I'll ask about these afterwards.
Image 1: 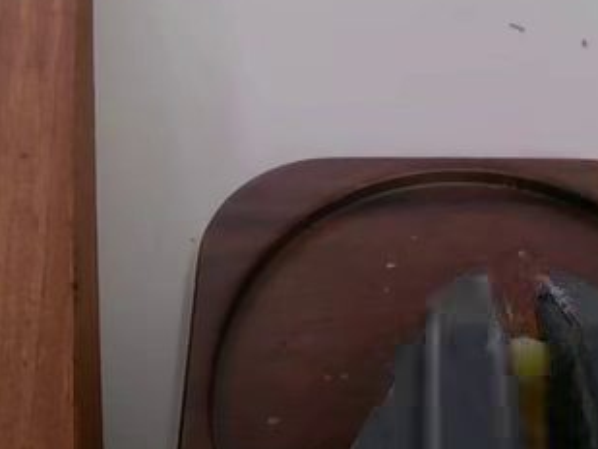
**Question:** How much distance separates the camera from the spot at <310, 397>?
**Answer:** 4.6 inches.

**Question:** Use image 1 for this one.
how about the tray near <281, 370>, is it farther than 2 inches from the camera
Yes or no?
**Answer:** Yes.

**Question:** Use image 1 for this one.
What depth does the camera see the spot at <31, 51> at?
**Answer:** 6.3 inches.

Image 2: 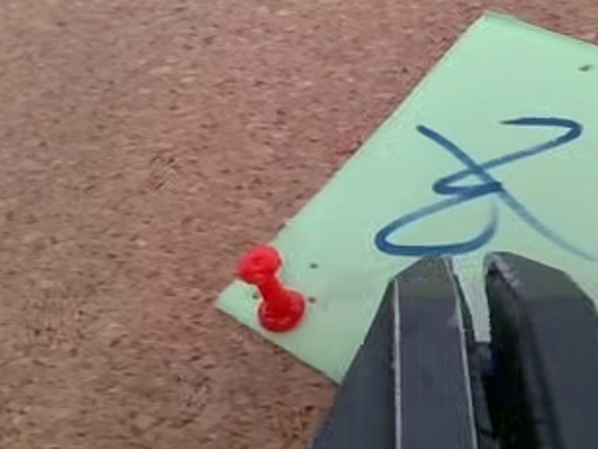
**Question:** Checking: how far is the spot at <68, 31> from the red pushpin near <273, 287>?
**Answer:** 4.2 inches.

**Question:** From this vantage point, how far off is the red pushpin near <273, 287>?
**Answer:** 4.5 inches.

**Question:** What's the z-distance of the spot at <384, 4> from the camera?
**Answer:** 6.6 inches.

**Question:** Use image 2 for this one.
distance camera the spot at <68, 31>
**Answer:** 7.5 inches.

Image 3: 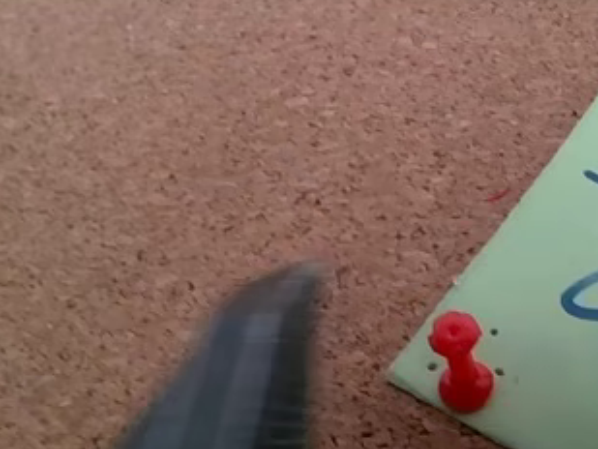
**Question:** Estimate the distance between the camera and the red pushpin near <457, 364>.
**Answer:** 3.8 inches.

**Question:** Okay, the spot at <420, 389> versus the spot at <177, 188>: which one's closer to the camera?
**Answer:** The spot at <420, 389>.

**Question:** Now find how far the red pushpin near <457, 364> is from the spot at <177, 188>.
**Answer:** 2.7 inches.

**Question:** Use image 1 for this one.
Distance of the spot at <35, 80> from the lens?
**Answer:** 6.1 inches.

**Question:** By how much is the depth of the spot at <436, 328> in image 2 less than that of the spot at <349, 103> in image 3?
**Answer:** 2.9 inches.

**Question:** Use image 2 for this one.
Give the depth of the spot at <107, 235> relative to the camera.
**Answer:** 5.6 inches.

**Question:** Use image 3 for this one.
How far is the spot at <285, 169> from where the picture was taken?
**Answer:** 5.6 inches.

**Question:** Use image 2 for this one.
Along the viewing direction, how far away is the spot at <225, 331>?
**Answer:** 4.8 inches.

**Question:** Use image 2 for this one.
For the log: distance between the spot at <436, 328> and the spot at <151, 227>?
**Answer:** 3.0 inches.

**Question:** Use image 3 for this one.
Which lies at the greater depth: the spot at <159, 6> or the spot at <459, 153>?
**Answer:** The spot at <159, 6>.

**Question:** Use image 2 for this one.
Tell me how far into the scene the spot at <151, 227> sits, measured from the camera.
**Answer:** 5.5 inches.

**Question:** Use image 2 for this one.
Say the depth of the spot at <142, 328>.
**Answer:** 5.0 inches.

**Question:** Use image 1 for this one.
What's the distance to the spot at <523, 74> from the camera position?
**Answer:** 7.1 inches.

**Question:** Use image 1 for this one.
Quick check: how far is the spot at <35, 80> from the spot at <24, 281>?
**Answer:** 1.9 inches.

